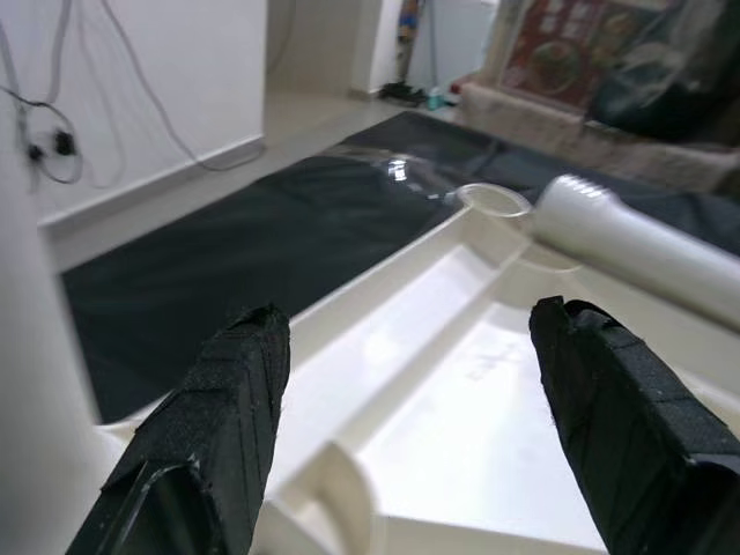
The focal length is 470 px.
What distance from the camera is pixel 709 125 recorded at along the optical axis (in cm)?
85.1

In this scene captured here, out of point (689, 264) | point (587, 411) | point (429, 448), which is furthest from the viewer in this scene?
point (689, 264)

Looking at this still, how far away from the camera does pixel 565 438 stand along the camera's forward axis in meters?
0.087

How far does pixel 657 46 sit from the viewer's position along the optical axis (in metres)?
0.791

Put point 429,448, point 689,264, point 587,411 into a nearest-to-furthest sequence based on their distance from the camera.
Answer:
point 587,411 → point 429,448 → point 689,264

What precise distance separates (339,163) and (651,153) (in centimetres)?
68.0

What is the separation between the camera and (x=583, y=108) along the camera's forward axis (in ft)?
2.872

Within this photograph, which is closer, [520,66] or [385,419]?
[385,419]

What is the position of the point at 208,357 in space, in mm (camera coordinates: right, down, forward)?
(-27, 14, 77)

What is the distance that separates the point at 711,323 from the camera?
26.0 centimetres

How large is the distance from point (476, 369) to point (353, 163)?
0.884ft

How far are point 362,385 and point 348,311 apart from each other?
0.136ft

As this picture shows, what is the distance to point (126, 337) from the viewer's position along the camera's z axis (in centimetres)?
22.0

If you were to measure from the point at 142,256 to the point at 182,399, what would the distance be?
230mm

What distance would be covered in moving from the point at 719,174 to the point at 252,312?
0.968 meters

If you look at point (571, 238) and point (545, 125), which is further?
point (545, 125)

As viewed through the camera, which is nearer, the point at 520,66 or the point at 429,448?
the point at 429,448

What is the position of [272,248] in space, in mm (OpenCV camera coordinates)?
(-64, -17, 299)

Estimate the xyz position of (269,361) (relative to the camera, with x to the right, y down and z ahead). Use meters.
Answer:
(-0.019, 0.016, 0.088)

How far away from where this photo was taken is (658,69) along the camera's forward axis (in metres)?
0.803

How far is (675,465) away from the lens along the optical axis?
0.059 meters

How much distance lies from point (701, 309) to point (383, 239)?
0.636ft

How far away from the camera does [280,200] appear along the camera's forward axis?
1.164ft
